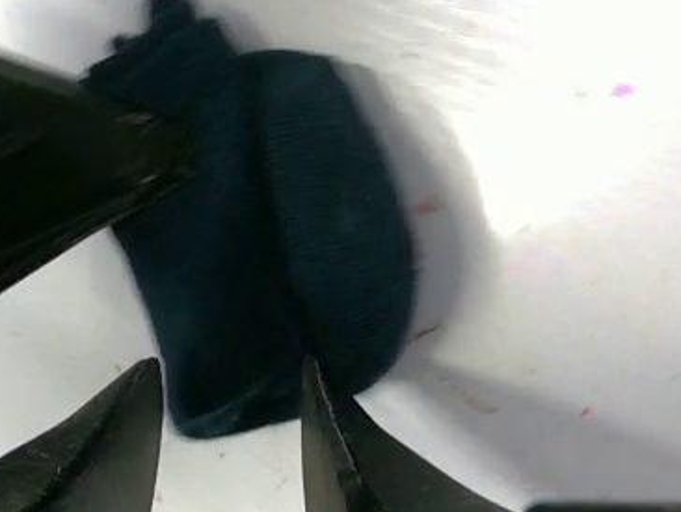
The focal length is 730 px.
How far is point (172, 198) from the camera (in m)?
0.169
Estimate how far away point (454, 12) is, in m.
0.137
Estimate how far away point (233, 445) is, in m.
0.205
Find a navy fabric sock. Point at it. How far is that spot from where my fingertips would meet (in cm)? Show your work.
Where the fingertips would meet: pixel (228, 381), depth ≈ 14.9 cm
Navy fabric sock: pixel (200, 252), depth ≈ 16.6 cm
Forward = object depth - fingertip depth = 16.6 - 14.9 = 1.7 cm
Right of the fingertips ≈ -0.7 cm
Down from the fingertips ≈ -2.7 cm
Distance = √(forward² + right² + down²) = √(1.7² + (-0.7)² + (-2.7)²) = 3.3 cm
